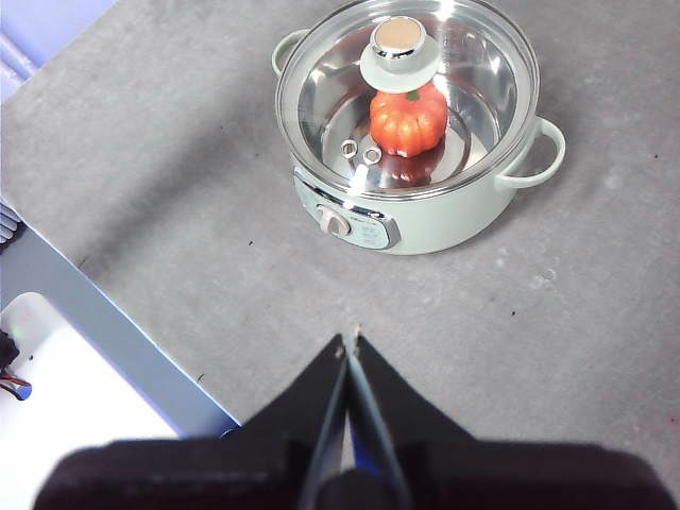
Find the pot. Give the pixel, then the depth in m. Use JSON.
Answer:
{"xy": [425, 228], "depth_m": 0.445}

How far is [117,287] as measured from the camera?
0.565 metres

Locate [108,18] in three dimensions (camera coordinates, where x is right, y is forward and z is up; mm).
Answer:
(-379, 761, 372)

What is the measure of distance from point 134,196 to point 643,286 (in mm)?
590

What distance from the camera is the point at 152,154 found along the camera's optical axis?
0.636 meters

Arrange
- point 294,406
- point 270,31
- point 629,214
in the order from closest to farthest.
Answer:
point 294,406
point 629,214
point 270,31

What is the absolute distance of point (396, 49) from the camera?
39.3 centimetres

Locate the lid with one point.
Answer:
(410, 95)

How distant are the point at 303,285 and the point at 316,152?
5.80 inches

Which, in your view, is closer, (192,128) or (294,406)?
(294,406)

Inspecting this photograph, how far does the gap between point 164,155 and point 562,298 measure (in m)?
0.511

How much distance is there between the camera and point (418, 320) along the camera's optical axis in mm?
495

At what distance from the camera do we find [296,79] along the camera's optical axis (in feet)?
1.594

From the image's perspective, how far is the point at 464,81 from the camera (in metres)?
0.510

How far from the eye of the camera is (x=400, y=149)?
48.7 centimetres

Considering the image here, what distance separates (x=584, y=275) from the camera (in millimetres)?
486

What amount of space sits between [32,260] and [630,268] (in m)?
1.623

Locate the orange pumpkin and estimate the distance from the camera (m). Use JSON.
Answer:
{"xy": [408, 123], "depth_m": 0.464}

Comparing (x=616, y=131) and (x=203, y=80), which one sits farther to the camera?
(x=203, y=80)

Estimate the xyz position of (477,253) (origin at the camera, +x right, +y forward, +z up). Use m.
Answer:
(0.138, 0.513, 0.000)
